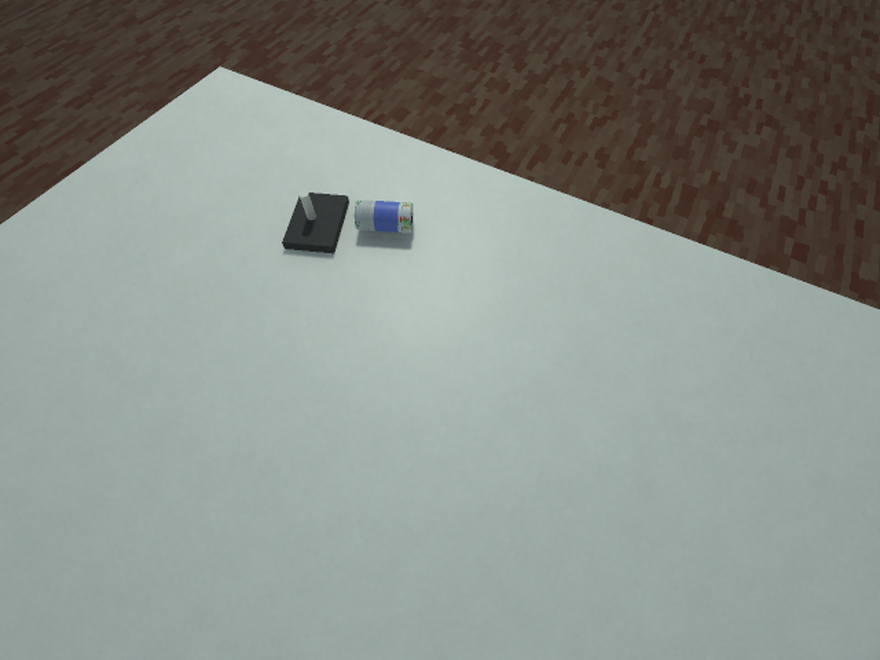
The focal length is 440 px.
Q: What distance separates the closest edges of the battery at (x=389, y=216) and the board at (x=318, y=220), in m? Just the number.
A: 0.019
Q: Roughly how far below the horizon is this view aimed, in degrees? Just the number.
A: 61
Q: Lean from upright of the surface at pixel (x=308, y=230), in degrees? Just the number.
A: 90
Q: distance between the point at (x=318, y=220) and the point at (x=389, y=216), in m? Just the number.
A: 0.085
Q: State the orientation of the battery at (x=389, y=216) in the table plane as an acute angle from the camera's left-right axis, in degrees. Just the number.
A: 4
